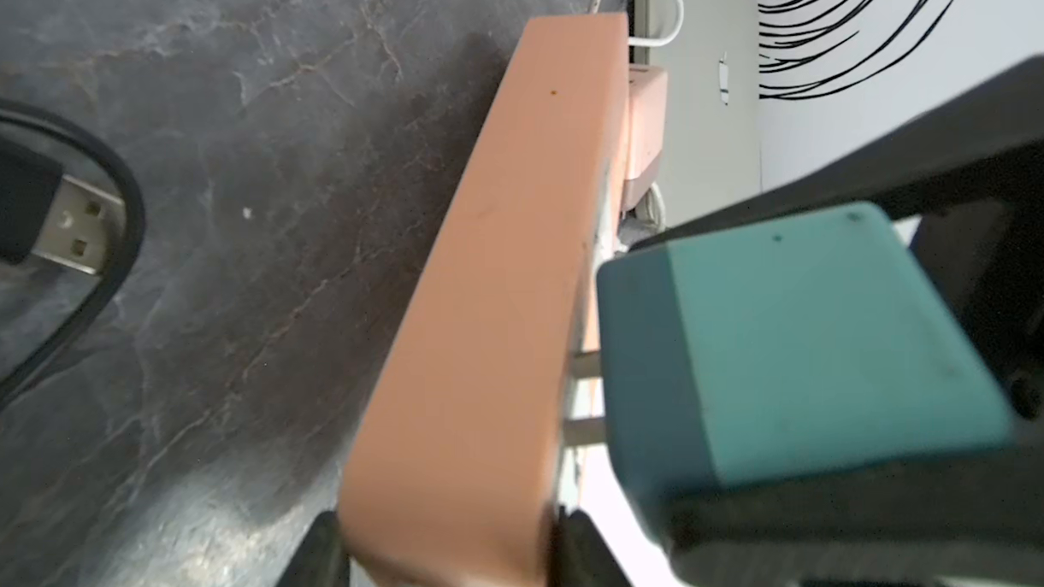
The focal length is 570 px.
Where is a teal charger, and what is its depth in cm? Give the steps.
Location: (792, 360)
Edges: (757, 224), (820, 472)
Span in the image = √((820 − 757)² + (472 − 224)²) = 256 px
Actual span ≈ 3.7 cm
Distance from the camera = focal length × actual span ÷ span in the image = 570 × 3.7 ÷ 256 = 8.2 cm
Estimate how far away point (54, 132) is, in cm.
8.8
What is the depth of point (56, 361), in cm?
8.9
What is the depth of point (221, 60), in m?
0.11
